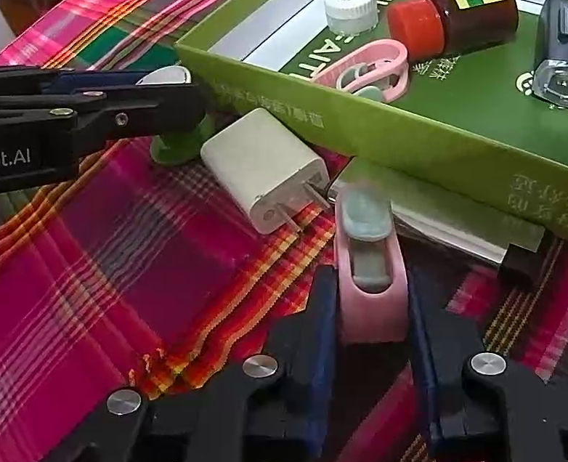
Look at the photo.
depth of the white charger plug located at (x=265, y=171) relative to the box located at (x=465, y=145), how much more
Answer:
~3.1 cm
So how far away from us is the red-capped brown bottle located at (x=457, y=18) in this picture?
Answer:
~16.3 cm
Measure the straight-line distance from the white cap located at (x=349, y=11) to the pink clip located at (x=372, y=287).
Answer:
~14.6 cm
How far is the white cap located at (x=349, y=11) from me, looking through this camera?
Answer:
~19.7 cm
